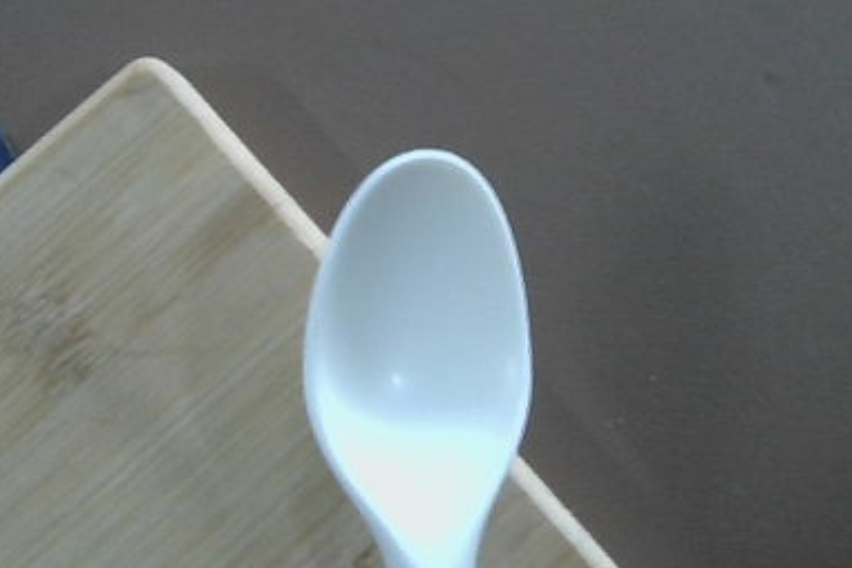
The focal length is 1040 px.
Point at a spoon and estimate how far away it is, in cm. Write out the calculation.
Position in the image: (417, 329)
Opposite edges: (311, 421), (524, 421)
Span in pixels = 524 - 311 = 213 px
Physical span ≈ 3.0 cm
Distance = focal length · physical span / span in pixels = 1040 · 3.0 / 213 = 14.6 cm
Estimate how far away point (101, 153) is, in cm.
17.5
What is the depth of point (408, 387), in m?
0.145
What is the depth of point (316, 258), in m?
0.175
